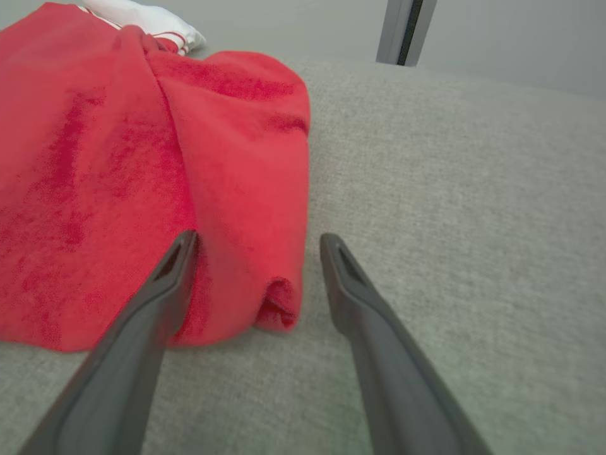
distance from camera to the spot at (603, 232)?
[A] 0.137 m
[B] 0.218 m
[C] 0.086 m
[A]
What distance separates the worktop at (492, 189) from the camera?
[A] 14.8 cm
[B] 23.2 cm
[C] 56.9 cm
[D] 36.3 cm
[A]
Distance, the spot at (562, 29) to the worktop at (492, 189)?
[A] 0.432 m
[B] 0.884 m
[A]
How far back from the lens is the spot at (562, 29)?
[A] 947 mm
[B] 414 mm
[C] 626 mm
[B]
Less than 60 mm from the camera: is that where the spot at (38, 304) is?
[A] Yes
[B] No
[B]
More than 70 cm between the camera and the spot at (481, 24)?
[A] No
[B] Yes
[A]
